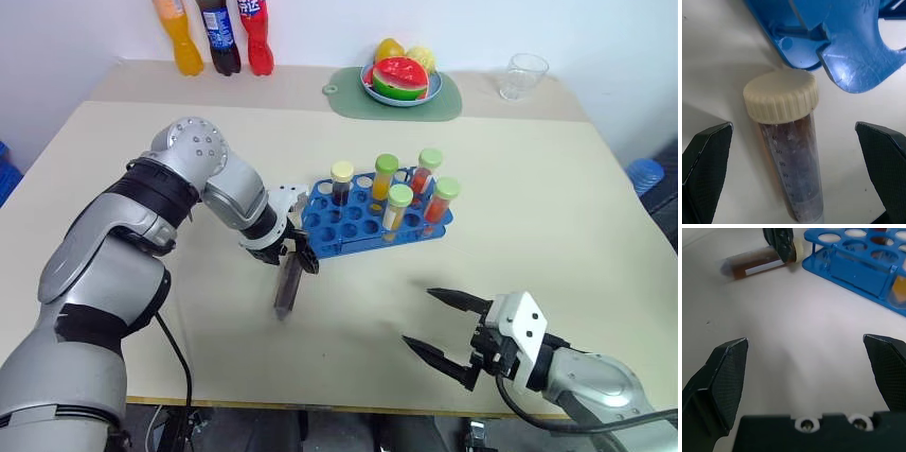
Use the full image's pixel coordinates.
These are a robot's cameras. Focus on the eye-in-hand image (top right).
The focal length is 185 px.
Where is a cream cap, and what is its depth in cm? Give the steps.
Location: (782, 95)
Opposite edges: (746, 106), (817, 86)
Size in the image = √((817 − 746)² + (106 − 86)²) = 74 px
True size ≈ 3.5 cm
Distance from the camera = focal length × true size ÷ size in the image = 185 × 3.5 ÷ 74 = 8.8 cm
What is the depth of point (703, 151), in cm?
6.8
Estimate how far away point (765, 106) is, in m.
0.081
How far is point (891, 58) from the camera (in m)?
0.066
